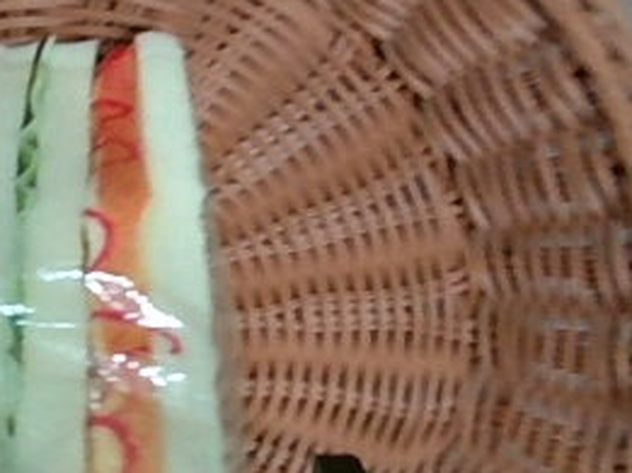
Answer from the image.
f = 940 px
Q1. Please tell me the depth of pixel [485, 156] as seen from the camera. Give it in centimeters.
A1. 24.7cm, roughly.

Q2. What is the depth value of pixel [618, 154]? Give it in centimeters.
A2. Pixel [618, 154] sits about 22.2cm away.

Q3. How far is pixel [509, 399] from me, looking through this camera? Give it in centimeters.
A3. Roughly 26.4cm from the viewpoint.

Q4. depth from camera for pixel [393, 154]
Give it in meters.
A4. Its depth is about 0.252m.

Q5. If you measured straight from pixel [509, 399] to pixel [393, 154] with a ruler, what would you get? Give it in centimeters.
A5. Approximately 7.2cm.

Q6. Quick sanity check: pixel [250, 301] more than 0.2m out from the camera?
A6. yep

